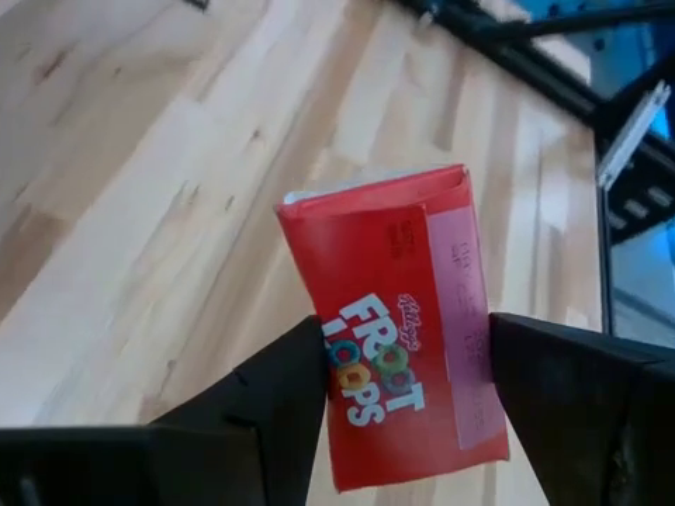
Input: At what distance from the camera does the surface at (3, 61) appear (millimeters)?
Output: 349 millimetres
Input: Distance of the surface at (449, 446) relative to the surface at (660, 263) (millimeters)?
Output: 2798 millimetres
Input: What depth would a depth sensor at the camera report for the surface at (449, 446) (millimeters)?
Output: 99 millimetres
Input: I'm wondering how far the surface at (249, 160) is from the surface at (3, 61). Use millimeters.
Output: 188 millimetres
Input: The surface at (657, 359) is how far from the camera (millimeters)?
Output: 59 millimetres
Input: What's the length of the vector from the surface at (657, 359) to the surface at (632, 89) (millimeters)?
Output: 729 millimetres
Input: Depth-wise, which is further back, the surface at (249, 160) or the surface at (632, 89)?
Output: the surface at (632, 89)
